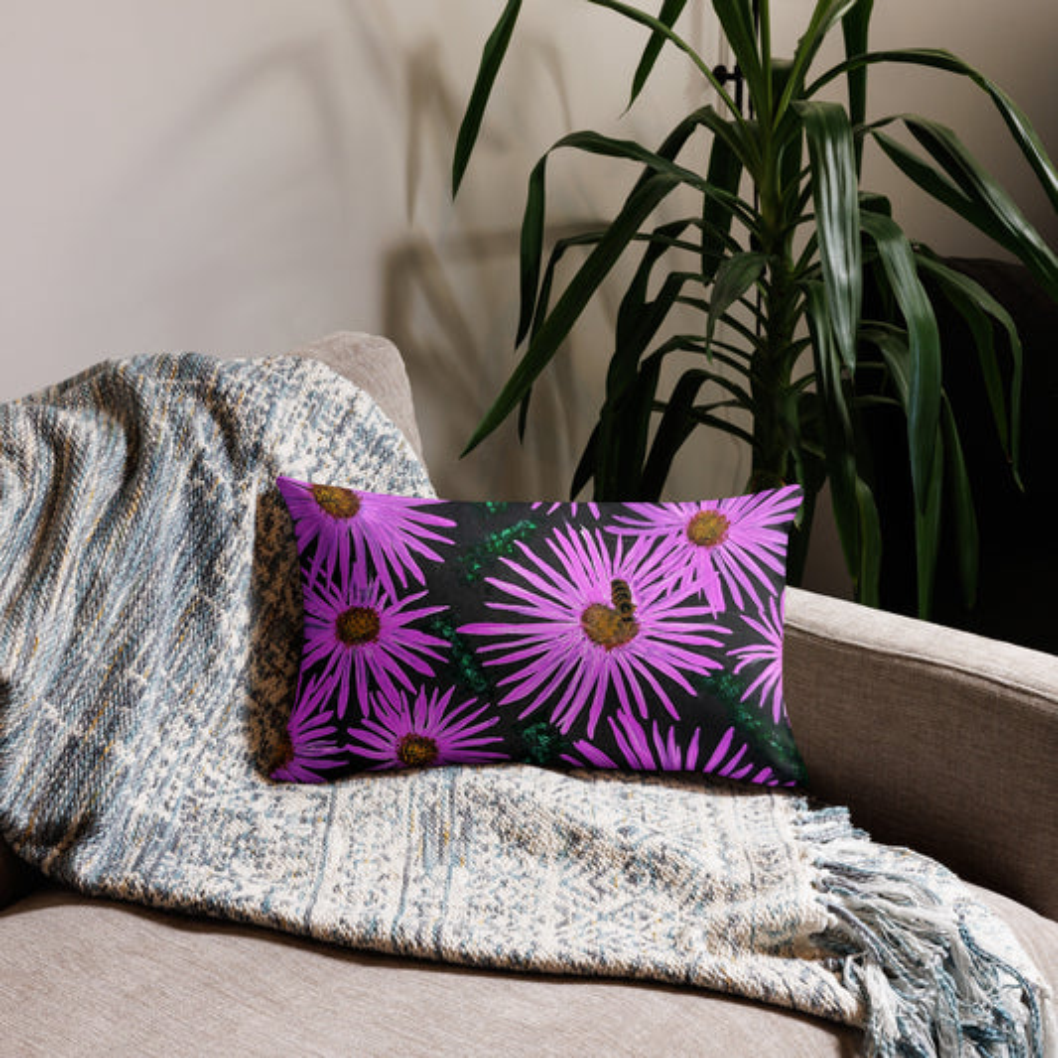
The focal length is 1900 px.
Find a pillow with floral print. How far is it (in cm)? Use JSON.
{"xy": [540, 634], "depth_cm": 188.7}
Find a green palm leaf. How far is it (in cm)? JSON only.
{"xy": [836, 217], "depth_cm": 215.4}
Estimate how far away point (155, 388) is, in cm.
195.5
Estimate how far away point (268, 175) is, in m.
2.475
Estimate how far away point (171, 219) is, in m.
2.370
